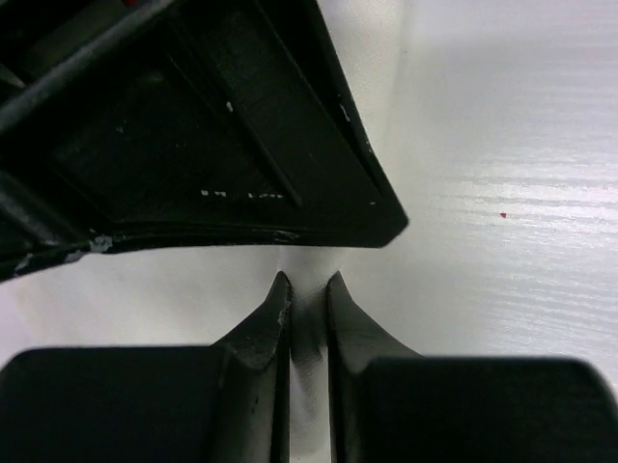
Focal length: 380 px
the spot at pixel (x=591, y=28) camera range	13.8cm
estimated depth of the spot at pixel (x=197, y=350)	3.6cm
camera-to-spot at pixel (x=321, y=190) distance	9.4cm
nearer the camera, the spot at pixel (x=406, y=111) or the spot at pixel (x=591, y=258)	the spot at pixel (x=591, y=258)
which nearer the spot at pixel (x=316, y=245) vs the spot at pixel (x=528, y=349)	the spot at pixel (x=316, y=245)
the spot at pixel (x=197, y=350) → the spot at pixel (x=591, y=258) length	14.7cm
